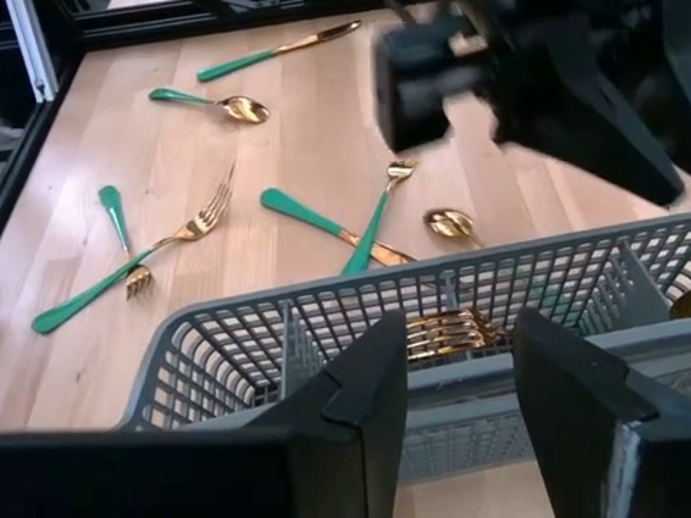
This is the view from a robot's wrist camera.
how far ahead along the gripper direction is the gold fork at <200, 225>
In cm, please.
Around 33.4 cm to go.
how far ahead along the gripper direction is the teal handle at <49, 321>
In cm, please.
Around 25.8 cm to go.
How far do the fingertips need to slide left or right to match up with the gold fork at <200, 225> in cm?
Roughly 21.6 cm left for the gold fork at <200, 225>.
which way to nudge the arm for the teal handle at <49, 321>, left or right
Hmm, left.
